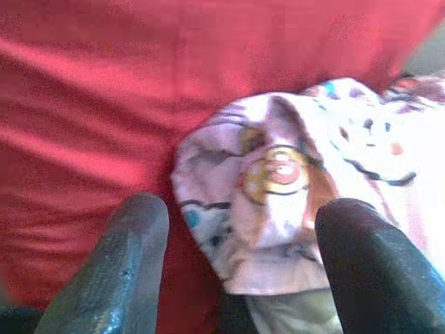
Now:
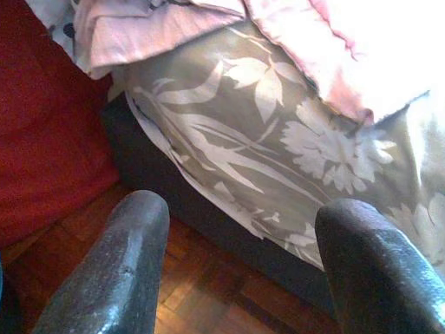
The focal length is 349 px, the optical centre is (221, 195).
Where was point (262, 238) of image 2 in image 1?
out of view
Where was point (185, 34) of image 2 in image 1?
[310, 284]
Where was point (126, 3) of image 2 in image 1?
[267, 253]
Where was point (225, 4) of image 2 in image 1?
hidden
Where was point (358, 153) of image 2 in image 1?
out of view
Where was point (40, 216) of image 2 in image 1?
out of view
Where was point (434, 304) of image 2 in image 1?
on the gripper
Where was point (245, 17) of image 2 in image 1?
hidden
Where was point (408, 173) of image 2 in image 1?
out of view
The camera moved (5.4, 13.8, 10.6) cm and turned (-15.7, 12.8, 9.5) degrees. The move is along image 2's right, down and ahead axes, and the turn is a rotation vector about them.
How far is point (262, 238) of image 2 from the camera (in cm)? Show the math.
In image 1: out of view, so can't triangulate
Depth ≈ 49.0 cm
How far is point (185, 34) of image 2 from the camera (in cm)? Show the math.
In image 1: (310, 284)
Lens distortion: small
Without the rotation = (310, 284) rotated by (15.7, -12.8, -9.5) degrees = (234, 177)
Shift in y = 177 − 34 = 143 px
Pixels from centre = 177 − 195 = -18 px
Depth = (focal length × move down − pixels from centre × move ahead) / shift = (349 × 13.8 − (-18) × 10.6) / 143 = (4816.2 − (-190.8)) / 143 = 5007 / 143 = 35.0 cm
